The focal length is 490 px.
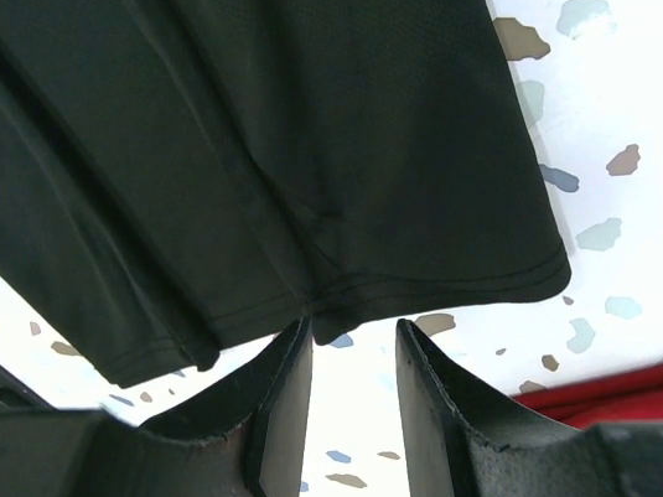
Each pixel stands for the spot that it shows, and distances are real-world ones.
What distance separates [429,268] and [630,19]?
0.10 m

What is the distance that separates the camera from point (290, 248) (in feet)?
0.61

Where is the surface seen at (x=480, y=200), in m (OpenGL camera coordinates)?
(0.050, 0.016, -0.163)

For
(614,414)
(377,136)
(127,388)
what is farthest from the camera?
(127,388)

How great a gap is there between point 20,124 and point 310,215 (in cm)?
11.6

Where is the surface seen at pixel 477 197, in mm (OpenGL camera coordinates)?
(49, 17, -163)

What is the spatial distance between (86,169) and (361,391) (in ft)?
0.52

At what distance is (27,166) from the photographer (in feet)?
0.68

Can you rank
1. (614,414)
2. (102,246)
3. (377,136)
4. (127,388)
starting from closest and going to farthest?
(377,136) → (614,414) → (102,246) → (127,388)

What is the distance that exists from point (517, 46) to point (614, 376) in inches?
5.64

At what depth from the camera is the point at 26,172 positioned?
0.21 meters

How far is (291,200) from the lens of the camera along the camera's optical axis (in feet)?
0.60

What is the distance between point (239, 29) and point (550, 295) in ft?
0.46

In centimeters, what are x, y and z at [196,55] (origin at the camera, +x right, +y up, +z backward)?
(-4.3, 6.1, -16.0)

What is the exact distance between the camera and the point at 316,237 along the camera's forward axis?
0.617 feet

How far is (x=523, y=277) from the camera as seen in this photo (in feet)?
0.56

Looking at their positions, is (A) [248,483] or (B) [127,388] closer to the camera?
(A) [248,483]

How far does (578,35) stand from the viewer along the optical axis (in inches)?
5.23

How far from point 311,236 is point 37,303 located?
158 millimetres

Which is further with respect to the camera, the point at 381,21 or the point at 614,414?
the point at 614,414

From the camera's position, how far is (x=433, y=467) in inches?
2.93

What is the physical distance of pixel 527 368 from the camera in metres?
0.21

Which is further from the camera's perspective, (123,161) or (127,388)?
(127,388)
